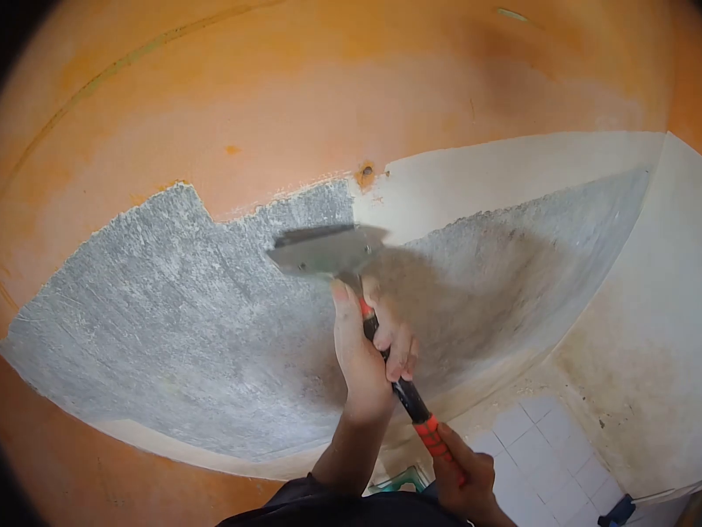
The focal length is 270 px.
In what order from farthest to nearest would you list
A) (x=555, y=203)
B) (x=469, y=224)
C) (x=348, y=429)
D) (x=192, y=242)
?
(x=555, y=203) → (x=469, y=224) → (x=348, y=429) → (x=192, y=242)

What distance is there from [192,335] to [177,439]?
42.7 cm

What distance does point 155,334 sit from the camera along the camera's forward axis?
249 millimetres

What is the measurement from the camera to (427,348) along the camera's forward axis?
1.684 ft

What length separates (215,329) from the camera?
281 mm

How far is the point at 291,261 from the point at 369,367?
109 millimetres

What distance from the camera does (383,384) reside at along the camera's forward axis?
0.703 ft

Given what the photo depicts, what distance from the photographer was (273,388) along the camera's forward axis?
40.7 centimetres

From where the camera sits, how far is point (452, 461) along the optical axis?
0.20 metres

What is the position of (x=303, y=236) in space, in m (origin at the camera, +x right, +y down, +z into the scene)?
(-0.042, -0.023, 0.236)

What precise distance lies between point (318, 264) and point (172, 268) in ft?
0.46

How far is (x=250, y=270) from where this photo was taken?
250mm

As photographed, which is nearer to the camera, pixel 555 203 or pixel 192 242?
pixel 192 242

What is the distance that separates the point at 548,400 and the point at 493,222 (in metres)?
2.26

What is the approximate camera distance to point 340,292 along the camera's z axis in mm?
223

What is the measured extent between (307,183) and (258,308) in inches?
5.88

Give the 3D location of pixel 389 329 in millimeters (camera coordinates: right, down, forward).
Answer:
(32, 55, 219)

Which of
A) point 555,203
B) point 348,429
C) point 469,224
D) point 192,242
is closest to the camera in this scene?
point 192,242

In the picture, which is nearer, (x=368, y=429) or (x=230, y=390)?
(x=368, y=429)

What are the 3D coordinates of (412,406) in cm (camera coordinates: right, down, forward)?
(5.6, 13.5, 22.5)

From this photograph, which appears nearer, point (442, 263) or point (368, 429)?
point (368, 429)

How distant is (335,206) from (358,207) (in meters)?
0.02

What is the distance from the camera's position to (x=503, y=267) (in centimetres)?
42.1
